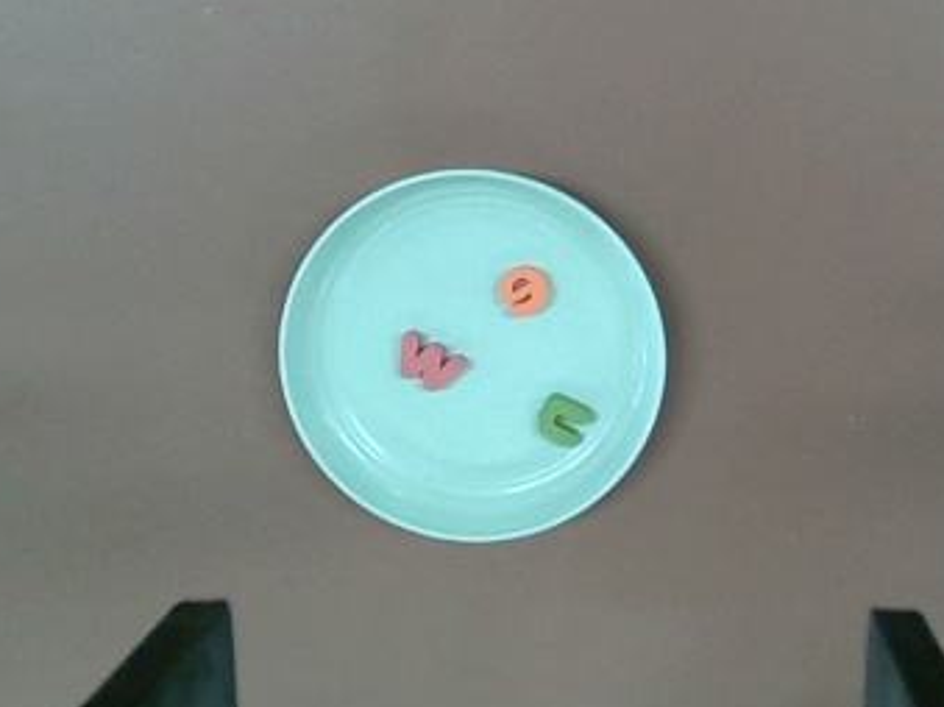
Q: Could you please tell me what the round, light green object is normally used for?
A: Serving or holding food
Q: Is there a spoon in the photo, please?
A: No, there isn't a spoon.
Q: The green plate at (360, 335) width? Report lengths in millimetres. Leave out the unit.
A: 200
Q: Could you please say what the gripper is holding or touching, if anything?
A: The gripper isn't holding or touching anything.
